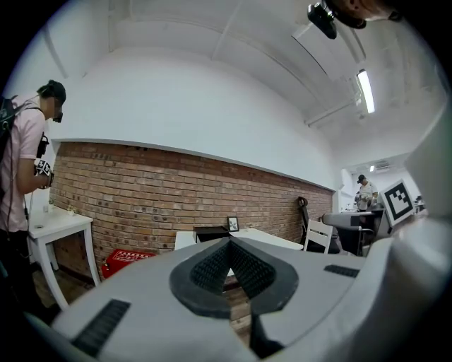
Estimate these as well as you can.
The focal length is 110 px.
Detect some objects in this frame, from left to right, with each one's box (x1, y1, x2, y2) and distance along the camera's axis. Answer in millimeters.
white side table: [174, 228, 304, 276], 677 mm
black tray: [194, 226, 232, 243], 659 mm
small framed picture: [227, 217, 239, 232], 1006 mm

